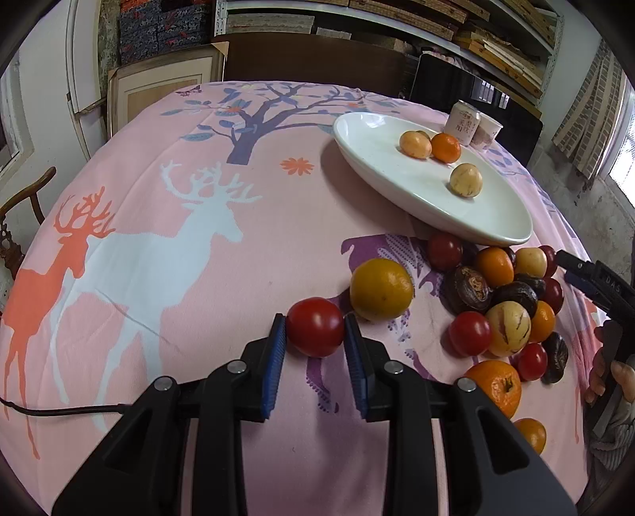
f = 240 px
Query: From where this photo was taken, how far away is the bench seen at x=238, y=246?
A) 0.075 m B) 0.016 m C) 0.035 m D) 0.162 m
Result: D
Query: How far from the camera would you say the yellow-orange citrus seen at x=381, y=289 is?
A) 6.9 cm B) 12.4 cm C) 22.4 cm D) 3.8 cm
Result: B
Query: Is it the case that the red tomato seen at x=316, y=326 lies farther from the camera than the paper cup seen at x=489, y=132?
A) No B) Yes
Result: A
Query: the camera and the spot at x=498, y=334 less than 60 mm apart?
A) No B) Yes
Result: A
